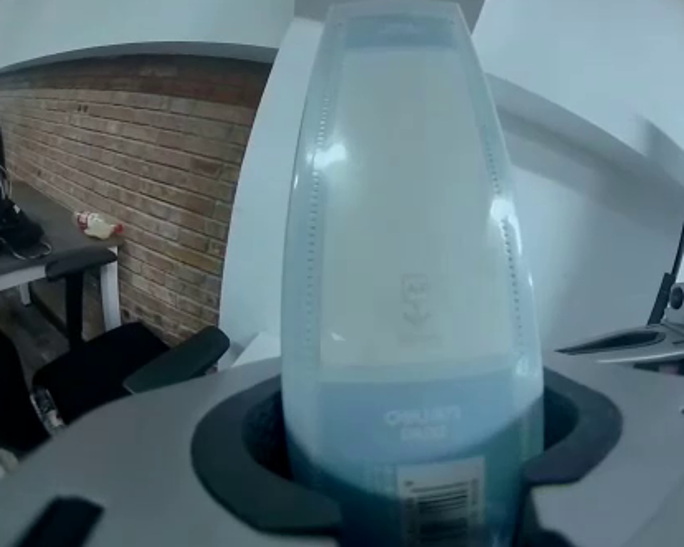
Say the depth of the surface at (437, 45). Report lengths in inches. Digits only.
2.9
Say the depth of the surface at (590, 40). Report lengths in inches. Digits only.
10.7
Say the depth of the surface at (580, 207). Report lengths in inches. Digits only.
21.9
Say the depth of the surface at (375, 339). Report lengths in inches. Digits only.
2.7
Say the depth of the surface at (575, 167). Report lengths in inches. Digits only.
20.6
